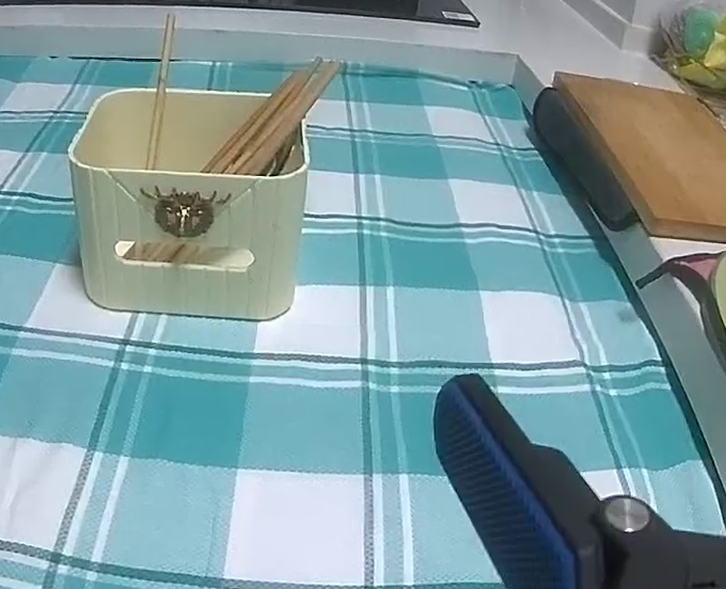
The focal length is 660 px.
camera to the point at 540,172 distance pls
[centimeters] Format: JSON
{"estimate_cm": 71.8}
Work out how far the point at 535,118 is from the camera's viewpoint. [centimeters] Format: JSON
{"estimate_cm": 76.1}
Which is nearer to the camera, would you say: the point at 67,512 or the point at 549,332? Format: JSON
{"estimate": "point at 67,512"}
